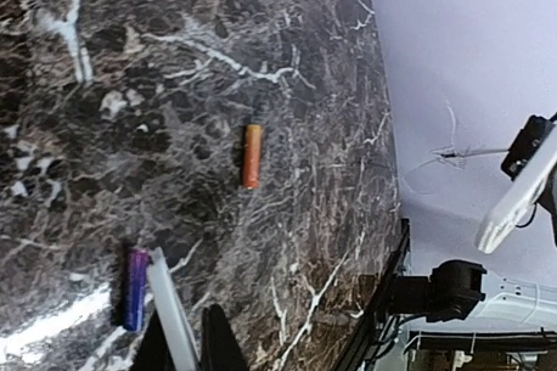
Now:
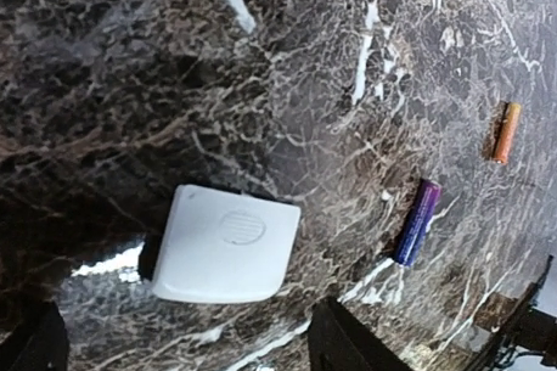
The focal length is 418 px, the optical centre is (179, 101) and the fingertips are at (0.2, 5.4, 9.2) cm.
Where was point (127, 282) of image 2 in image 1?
out of view
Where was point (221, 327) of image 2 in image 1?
out of view
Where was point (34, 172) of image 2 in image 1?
out of view
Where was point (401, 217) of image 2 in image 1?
[114, 287]
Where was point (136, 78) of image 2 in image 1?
out of view
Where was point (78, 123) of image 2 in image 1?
out of view
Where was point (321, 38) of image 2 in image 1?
out of view
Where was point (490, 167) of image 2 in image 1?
[243, 194]
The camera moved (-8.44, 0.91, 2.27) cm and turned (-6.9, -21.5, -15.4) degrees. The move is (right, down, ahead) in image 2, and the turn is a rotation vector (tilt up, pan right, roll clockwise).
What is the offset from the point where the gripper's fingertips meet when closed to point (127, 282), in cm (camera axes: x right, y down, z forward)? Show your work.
Same point in image 1: out of view, so can't triangulate
Estimated depth ~ 10.9 cm
Right of the camera ~ -1.5 cm
Down from the camera ~ 5.1 cm
Offset = (right, down, depth) - fingertips = (-1.5, 5.1, 10.9) - (0.2, 5.4, 9.2) = (-1.7, -0.3, 1.7) cm
Between the fingers? no
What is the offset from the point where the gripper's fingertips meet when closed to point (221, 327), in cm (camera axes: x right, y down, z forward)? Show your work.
Same point in image 1: out of view, so can't triangulate
Estimated depth ~ 12.9 cm
Right of the camera ~ 1.5 cm
Down from the camera ~ 7.8 cm
Offset = (right, down, depth) - fingertips = (1.5, 7.8, 12.9) - (0.2, 5.4, 9.2) = (1.3, 2.4, 3.7) cm
Between the fingers? no
